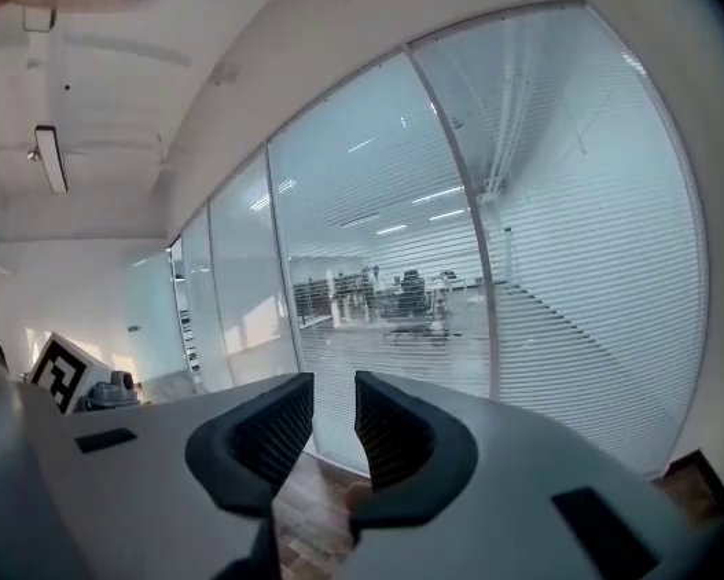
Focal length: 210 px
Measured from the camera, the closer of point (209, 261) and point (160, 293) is point (209, 261).
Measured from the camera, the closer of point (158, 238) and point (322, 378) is point (322, 378).
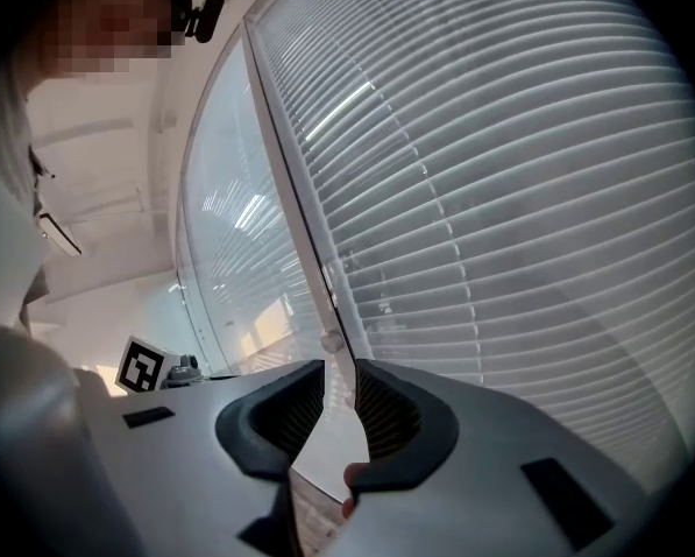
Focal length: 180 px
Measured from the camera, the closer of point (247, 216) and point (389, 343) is point (389, 343).
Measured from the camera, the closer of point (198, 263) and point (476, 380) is point (476, 380).
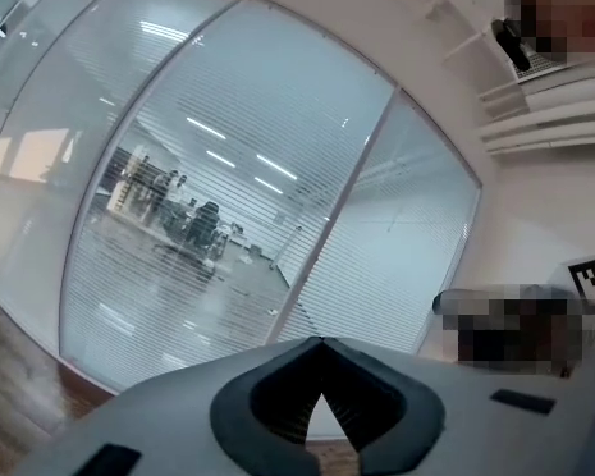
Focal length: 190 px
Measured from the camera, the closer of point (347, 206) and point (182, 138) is point (182, 138).
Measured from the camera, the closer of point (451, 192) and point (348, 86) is point (348, 86).
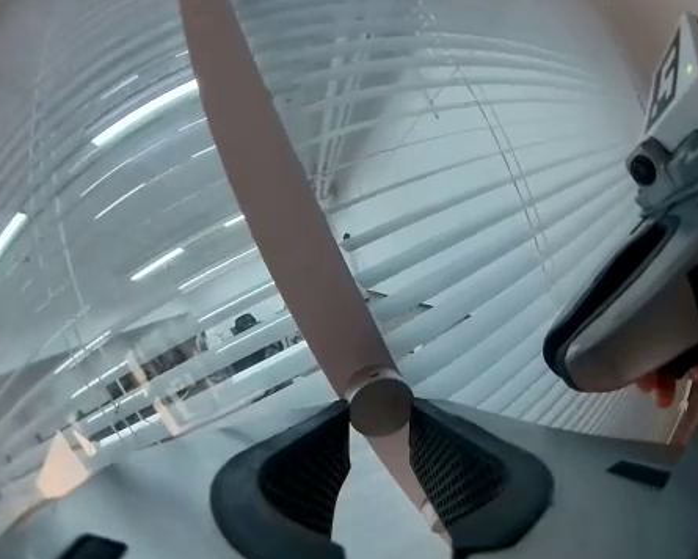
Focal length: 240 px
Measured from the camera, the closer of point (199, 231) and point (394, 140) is point (199, 231).
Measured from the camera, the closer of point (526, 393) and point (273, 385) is point (273, 385).
